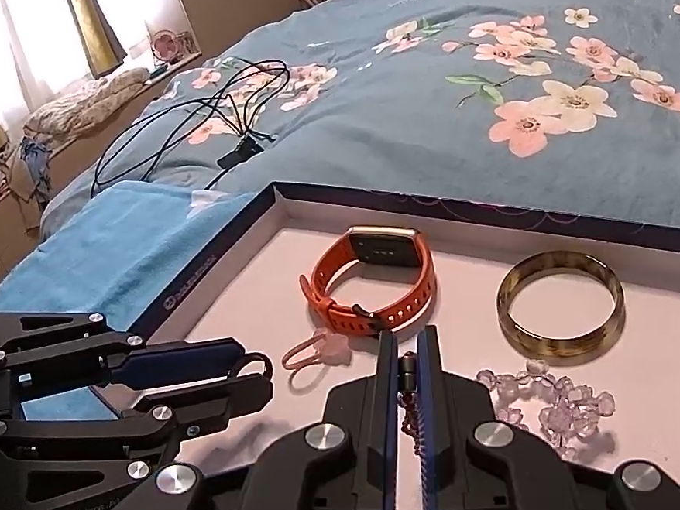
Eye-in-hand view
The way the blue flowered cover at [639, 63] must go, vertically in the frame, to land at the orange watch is down.
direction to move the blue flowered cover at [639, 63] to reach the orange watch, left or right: left
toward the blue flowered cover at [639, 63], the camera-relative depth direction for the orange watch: farther
